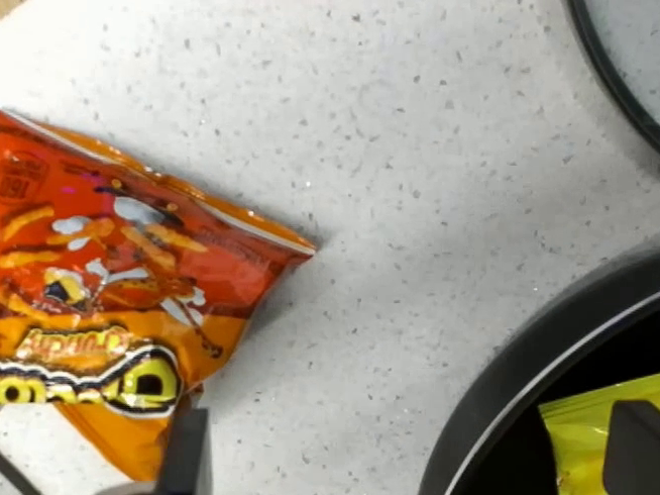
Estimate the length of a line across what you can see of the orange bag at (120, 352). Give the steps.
Physical size ≈ 10.1 cm
Edges: (100, 454), (157, 172)
Apparent size = √((157 - 100)² + (454 - 172)²) = 288 px
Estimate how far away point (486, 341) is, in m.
0.310
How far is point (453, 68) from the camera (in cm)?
26.4
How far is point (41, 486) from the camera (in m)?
0.327
